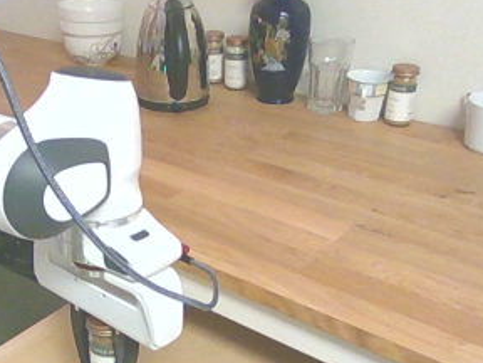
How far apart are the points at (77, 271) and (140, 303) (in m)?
0.095
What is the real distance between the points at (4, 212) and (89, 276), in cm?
17.4
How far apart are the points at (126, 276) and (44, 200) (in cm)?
13.0
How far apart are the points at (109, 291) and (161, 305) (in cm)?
6.9
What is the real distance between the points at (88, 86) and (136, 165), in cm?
9.0
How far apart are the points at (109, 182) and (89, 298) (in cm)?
16.4
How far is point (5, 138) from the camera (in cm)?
52.2
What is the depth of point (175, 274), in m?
0.628
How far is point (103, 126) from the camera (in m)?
0.564
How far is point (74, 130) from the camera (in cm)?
54.3
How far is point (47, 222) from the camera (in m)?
0.529
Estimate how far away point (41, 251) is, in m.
0.720
